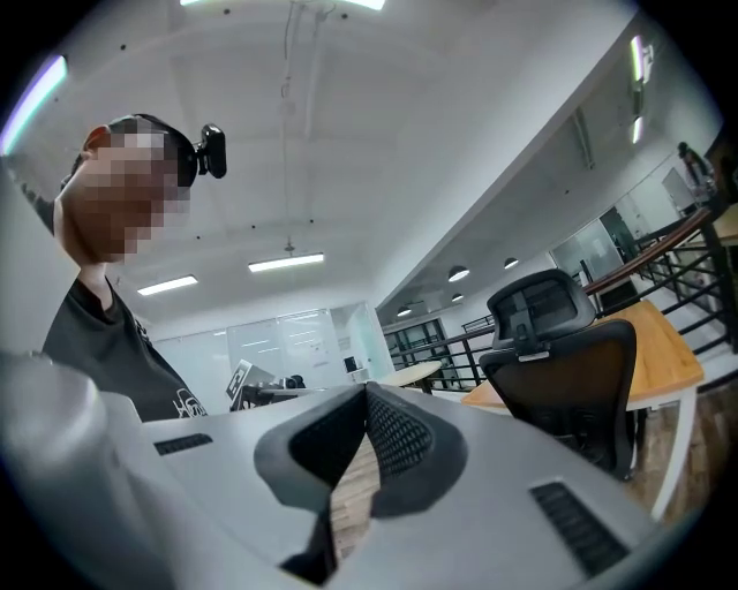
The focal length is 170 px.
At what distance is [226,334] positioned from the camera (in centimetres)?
297.6

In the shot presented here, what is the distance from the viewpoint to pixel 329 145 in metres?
1.948

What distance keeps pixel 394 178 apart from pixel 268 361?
4.225m

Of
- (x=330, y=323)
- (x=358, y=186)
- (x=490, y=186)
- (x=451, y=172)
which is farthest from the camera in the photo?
(x=330, y=323)

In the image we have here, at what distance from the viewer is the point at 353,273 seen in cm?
436.0

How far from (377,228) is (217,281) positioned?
3.830m

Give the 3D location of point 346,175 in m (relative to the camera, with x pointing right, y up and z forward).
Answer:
(-0.371, 1.940, 2.478)

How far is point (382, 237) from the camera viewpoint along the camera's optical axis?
356.4cm

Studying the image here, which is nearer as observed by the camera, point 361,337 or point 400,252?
point 400,252

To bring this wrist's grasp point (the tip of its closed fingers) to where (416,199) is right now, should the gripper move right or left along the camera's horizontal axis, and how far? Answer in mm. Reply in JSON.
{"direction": "right", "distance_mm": 724}

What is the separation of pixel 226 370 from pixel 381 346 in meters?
3.397

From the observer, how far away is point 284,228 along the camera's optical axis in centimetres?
301.7

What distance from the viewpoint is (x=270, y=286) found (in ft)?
11.836

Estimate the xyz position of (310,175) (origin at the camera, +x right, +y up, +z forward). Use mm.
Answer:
(-901, 1844, 2293)

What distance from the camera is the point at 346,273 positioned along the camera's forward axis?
4296 millimetres

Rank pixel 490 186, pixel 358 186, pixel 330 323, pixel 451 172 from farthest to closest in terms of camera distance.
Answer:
1. pixel 330 323
2. pixel 358 186
3. pixel 451 172
4. pixel 490 186

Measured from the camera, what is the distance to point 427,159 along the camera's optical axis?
199.9cm

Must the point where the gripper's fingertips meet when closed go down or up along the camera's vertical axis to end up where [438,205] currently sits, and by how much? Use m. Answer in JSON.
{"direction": "up", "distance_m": 1.225}

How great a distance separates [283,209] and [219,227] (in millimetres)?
1221

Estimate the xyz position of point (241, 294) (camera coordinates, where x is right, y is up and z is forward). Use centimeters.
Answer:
(-281.2, 2.7, 333.4)

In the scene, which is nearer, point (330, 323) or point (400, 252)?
point (400, 252)

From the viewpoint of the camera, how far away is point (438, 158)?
1837mm

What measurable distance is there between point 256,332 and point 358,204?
328.0 centimetres

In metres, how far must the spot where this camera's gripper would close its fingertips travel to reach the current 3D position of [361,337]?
4.386

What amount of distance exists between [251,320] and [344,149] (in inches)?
141.46

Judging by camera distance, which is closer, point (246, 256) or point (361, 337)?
point (246, 256)

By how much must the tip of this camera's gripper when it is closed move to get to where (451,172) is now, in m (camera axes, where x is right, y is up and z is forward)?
(0.997, 1.546, 1.627)
